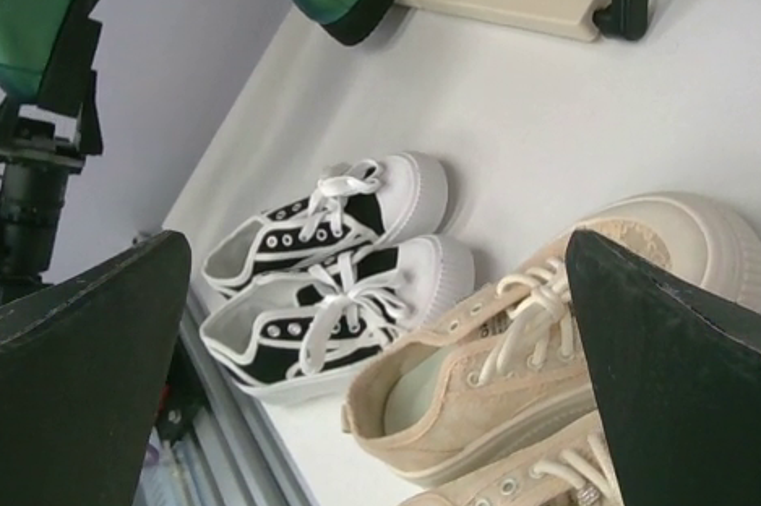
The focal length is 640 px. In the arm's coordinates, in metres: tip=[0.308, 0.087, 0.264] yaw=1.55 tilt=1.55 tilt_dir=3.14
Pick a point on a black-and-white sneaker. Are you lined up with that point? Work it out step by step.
Black-and-white sneaker: pixel (386, 201)
Spot straight below the gripper: (743, 447)
Offset right in the picture ≈ -0.188 m
Offset up in the picture ≈ 0.205 m
Picture right, in the arm's axes = (cos(yaw), sin(yaw)) = (cos(1.55), sin(1.55)) = (0.021, 1.000)
Picture up, in the arm's axes = (-sin(yaw), cos(yaw)) = (-1.000, 0.021)
Move = offset right × picture right + offset up × picture up = -0.188 × (0.021, 1.000) + 0.205 × (-1.000, 0.021) = (-0.209, -0.184) m
Goal = tip + move = (0.308, 0.087) + (-0.209, -0.184) = (0.099, -0.097) m
Length of the move = √((-0.209)² + (-0.184)²) = 0.278 m
Lined up (within 0.02 m)? 0.278 ≥ 0.02, so no
